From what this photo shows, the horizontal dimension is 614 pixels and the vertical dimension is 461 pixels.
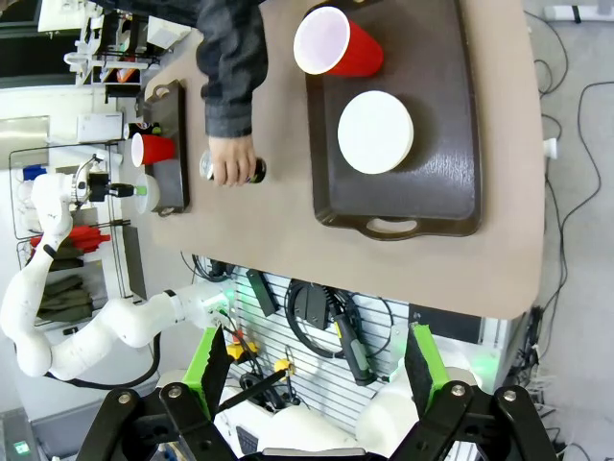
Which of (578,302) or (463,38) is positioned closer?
(463,38)

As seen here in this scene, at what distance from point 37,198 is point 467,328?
1.137 meters

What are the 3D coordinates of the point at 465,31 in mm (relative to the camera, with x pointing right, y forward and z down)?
(196, 360, -264)

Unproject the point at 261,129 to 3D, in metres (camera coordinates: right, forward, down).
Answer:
(-0.104, 0.691, -0.225)

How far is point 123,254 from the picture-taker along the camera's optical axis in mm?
4286

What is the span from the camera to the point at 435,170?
0.461 metres

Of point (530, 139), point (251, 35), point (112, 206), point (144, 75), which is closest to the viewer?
point (530, 139)

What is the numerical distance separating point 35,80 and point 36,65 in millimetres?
197

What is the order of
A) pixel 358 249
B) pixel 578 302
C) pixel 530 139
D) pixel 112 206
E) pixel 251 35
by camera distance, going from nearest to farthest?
1. pixel 530 139
2. pixel 251 35
3. pixel 358 249
4. pixel 578 302
5. pixel 112 206

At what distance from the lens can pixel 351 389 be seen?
84.1 centimetres

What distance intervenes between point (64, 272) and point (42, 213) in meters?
3.794

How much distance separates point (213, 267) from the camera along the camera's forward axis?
43.63 inches

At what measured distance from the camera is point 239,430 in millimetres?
1234

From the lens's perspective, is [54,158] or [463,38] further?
[54,158]

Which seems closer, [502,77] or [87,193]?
[502,77]

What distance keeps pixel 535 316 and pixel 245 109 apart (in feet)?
3.936

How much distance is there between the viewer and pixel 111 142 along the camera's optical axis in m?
3.908

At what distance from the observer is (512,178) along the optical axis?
0.386 metres

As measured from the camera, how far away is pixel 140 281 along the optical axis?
4123 mm

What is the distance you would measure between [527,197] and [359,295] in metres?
0.470

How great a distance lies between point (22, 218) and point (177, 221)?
12.341ft

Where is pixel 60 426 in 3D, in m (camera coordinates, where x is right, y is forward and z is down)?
(-3.632, 3.557, 2.730)

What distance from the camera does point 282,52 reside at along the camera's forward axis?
2.016 feet
